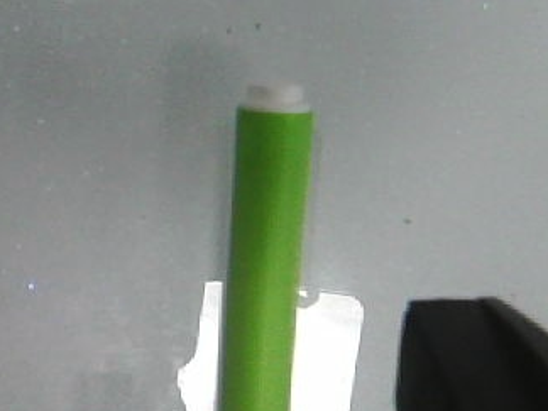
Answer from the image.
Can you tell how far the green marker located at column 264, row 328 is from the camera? About 175 millimetres.
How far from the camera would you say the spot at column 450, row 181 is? That's 189 millimetres.
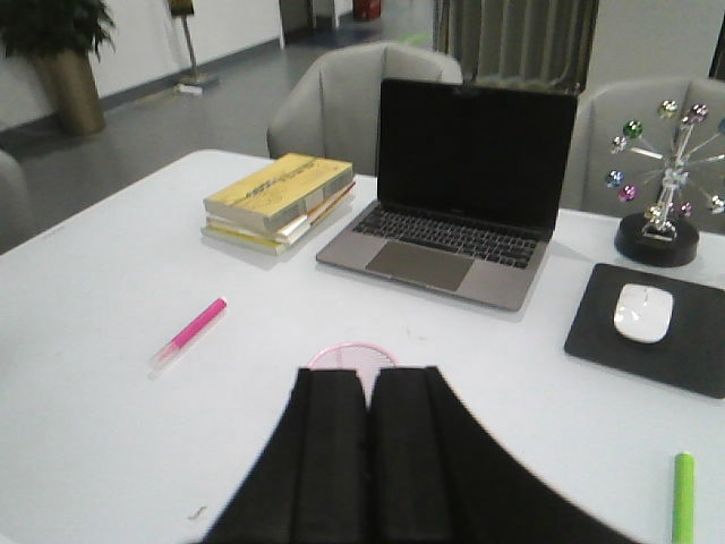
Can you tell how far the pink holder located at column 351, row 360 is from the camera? About 537 millimetres.
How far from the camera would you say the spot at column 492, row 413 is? That's 579 millimetres.
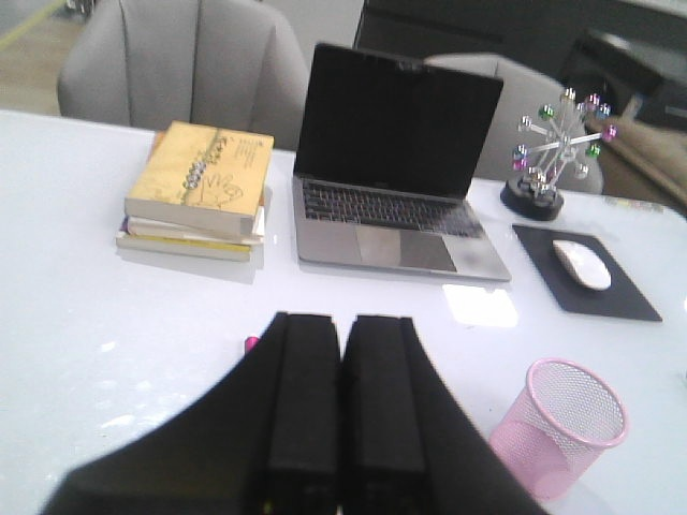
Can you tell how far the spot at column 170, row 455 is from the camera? About 67 millimetres.
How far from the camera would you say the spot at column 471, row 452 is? That's 74 millimetres.
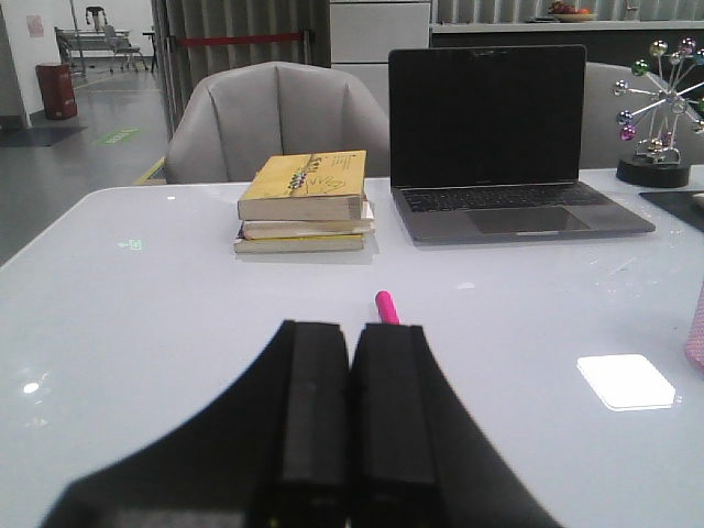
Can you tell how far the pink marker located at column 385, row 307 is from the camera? About 488 millimetres.
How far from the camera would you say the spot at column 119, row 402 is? That's 396 millimetres.
